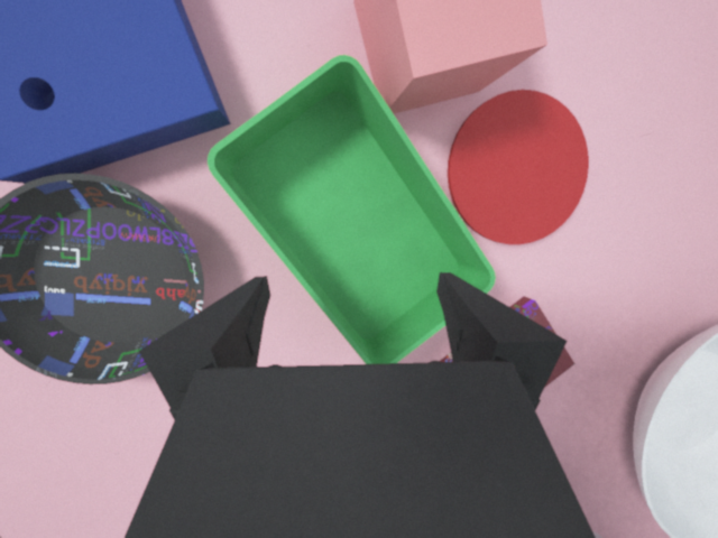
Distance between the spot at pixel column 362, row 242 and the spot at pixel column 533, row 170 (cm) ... 11 cm
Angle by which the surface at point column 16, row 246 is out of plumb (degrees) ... 36 deg
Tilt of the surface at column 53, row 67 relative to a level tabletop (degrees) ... 0 deg
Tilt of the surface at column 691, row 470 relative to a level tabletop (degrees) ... 38 deg
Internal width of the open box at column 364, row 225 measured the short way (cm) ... 7 cm
